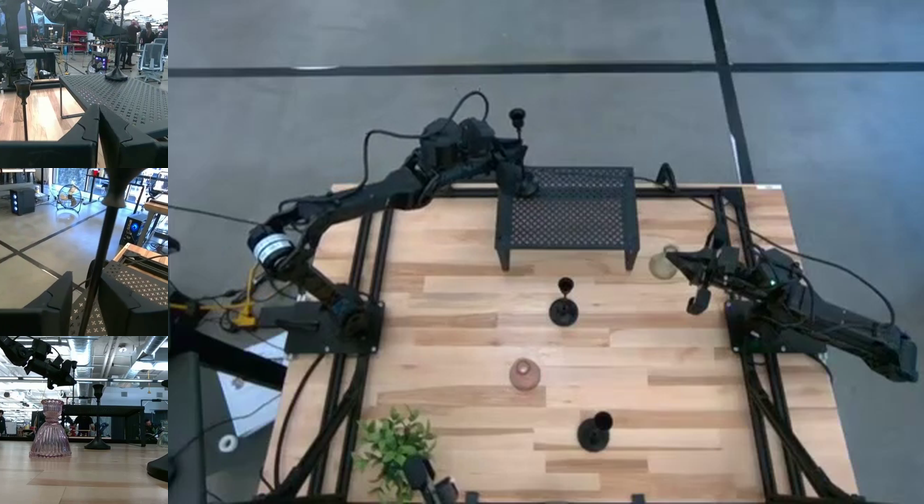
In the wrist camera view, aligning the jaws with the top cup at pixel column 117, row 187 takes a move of 0.011 meters right and 0.059 meters up.
